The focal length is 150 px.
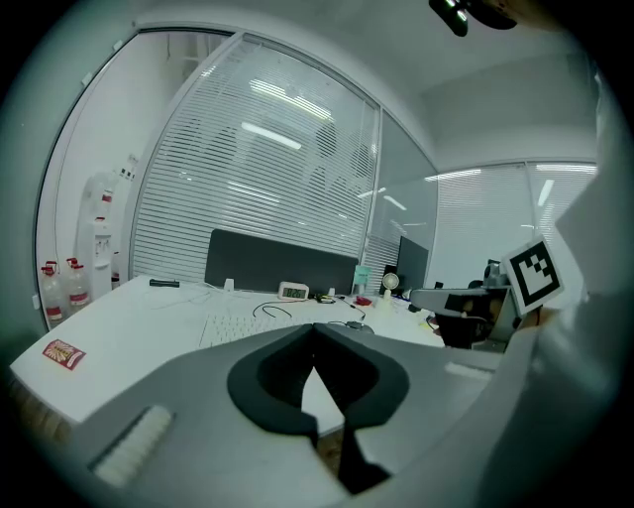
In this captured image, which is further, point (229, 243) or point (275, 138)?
point (275, 138)

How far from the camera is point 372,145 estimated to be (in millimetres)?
996

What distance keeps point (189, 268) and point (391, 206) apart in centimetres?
139.0

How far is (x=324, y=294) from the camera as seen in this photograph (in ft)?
2.693

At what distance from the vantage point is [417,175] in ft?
4.448

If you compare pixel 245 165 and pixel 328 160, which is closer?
pixel 245 165

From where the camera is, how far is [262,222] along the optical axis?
675 millimetres

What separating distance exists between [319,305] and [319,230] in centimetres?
40.1

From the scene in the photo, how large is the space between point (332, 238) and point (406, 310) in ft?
2.103

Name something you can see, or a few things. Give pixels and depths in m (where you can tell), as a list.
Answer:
- keyboard (238, 323): 0.366 m
- mouse (355, 325)

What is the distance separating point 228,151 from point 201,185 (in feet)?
0.654

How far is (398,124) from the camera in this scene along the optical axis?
3.748 ft

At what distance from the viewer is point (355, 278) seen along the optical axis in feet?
3.002

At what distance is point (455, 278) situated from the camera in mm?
1423

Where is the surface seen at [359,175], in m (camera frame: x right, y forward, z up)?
(0.295, 0.945, 0.537)

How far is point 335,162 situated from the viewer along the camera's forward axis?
0.843 meters

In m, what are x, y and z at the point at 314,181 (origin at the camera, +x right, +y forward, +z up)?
(-0.010, 0.788, 0.401)

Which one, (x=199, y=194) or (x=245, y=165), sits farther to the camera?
(x=245, y=165)
